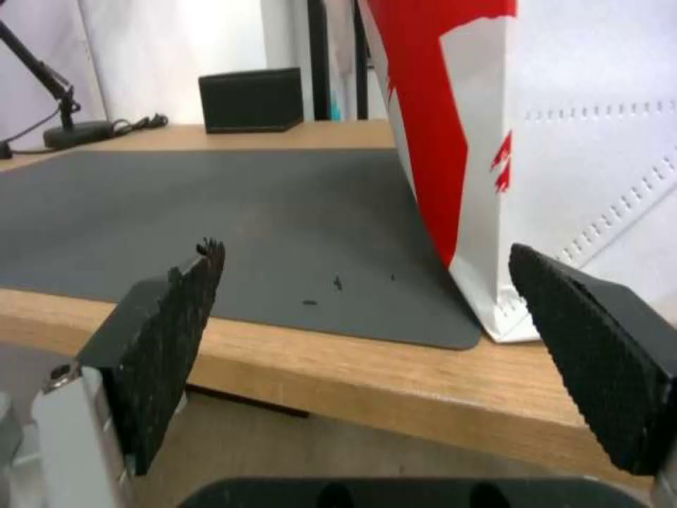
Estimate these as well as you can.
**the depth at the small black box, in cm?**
75.0 centimetres

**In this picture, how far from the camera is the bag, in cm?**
19.6 centimetres

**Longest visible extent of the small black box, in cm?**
22.8 centimetres

